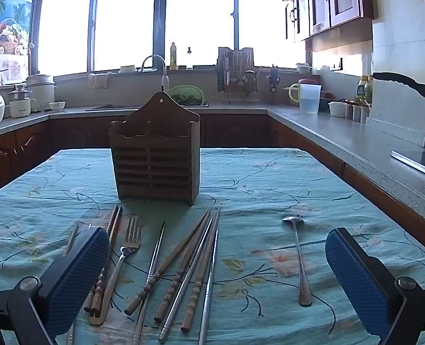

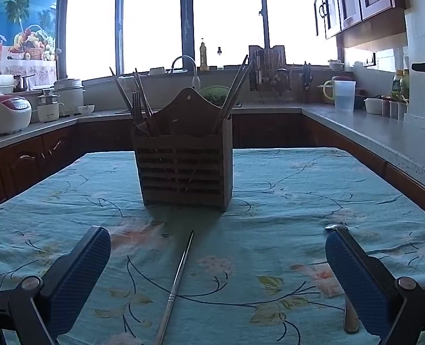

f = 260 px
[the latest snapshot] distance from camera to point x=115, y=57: 1.952 metres.
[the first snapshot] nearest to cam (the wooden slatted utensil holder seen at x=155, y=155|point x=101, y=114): The wooden slatted utensil holder seen at x=155, y=155.
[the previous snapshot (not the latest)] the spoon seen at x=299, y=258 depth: 0.273 metres.
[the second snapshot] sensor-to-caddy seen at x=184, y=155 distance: 0.361 metres.
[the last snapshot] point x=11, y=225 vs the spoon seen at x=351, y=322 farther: Point x=11, y=225.
